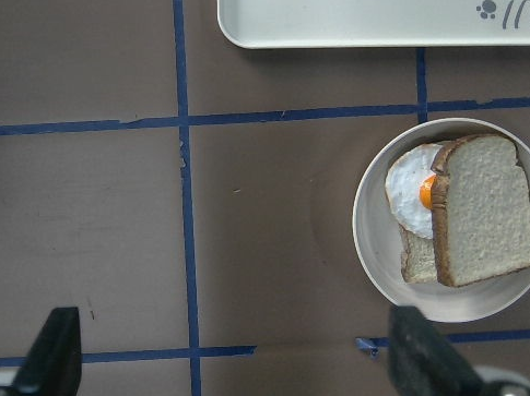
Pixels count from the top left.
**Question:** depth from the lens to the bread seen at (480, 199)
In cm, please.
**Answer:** 47.8

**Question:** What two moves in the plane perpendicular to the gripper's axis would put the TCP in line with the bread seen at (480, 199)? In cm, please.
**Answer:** right 26.1, down 3.4

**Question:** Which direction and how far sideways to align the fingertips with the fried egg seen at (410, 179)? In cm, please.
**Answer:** right 20.0

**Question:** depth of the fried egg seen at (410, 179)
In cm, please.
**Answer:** 49.0

